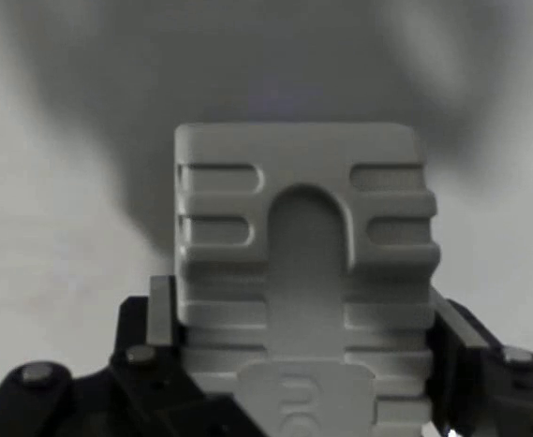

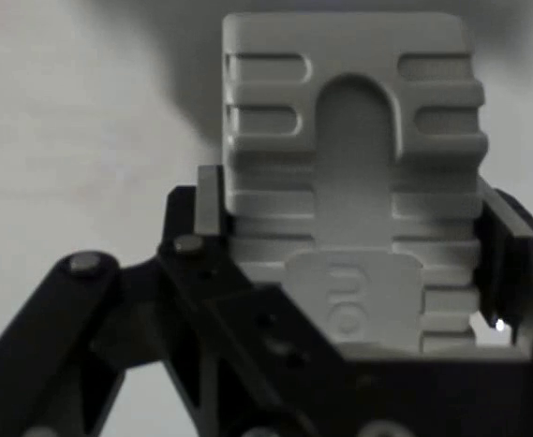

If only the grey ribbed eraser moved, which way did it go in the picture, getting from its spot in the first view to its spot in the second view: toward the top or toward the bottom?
Toward the top.

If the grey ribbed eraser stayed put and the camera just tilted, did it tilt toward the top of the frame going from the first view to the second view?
No.

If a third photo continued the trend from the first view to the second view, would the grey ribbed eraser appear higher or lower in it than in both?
Higher.

